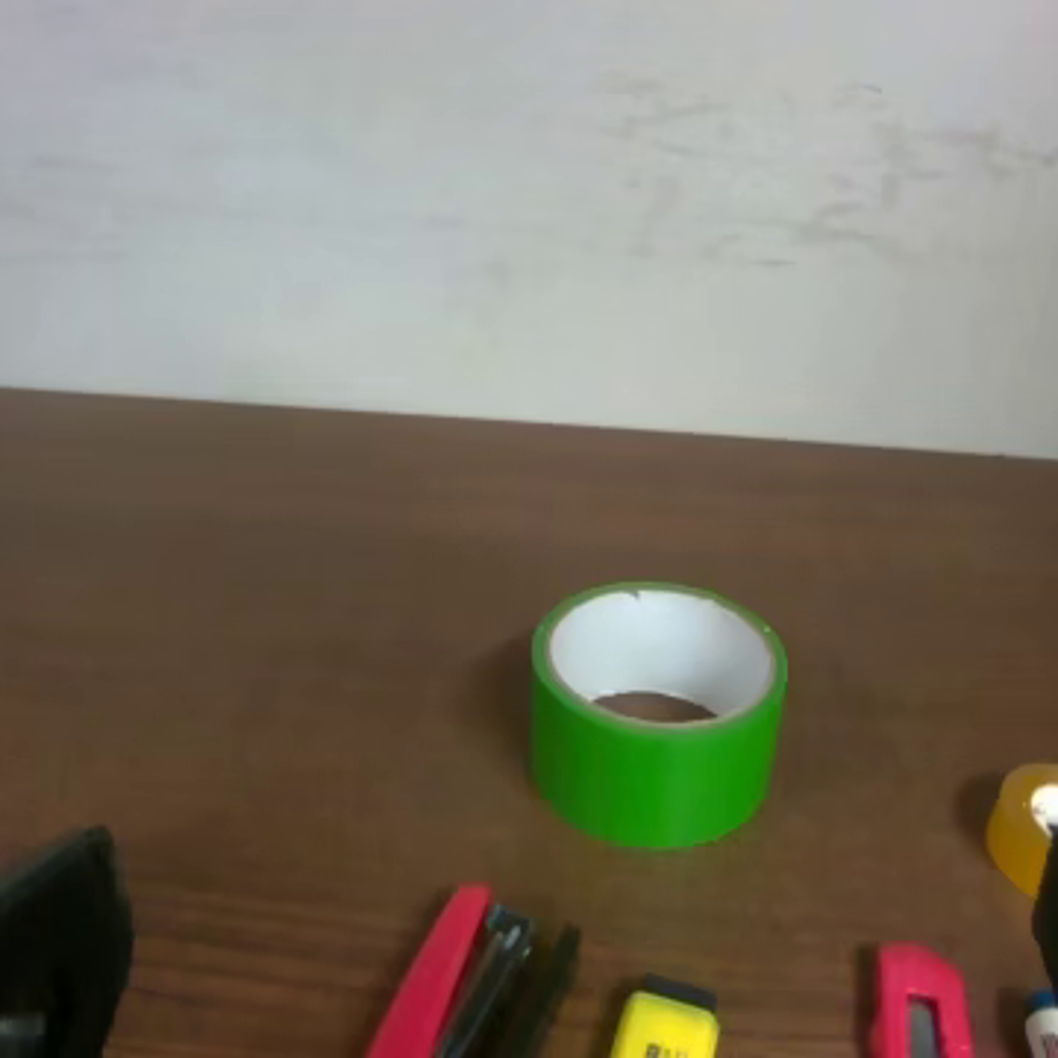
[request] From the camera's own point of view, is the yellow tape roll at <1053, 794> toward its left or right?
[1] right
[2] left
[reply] 1
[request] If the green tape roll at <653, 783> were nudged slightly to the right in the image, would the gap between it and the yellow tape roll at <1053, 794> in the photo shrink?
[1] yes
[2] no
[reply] 1
